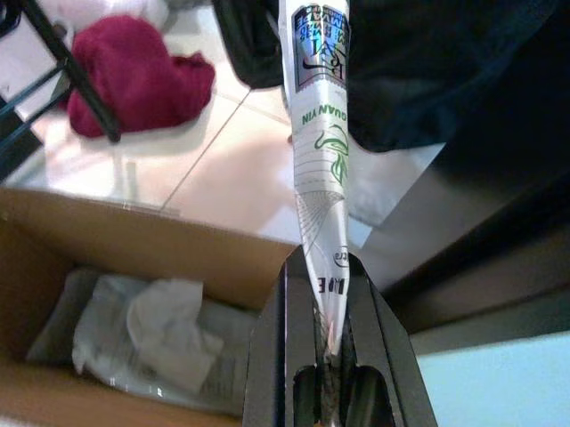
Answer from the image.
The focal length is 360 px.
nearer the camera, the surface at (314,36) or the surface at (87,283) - The surface at (314,36).
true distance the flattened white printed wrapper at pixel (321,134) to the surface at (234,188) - 31.1 inches.
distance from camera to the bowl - Not in this picture.
